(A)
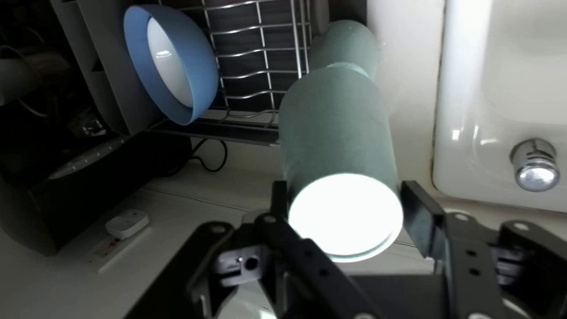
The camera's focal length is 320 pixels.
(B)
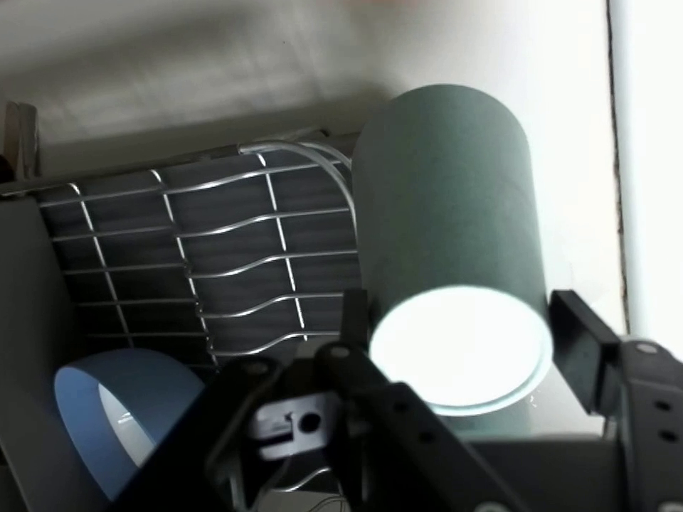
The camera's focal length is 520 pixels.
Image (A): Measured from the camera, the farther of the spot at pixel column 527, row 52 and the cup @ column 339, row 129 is the spot at pixel column 527, row 52.
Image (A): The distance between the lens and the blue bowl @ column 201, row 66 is 443 mm.
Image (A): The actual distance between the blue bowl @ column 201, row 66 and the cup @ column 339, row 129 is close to 332 mm.
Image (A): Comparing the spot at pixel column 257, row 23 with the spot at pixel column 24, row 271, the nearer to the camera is the spot at pixel column 257, row 23.
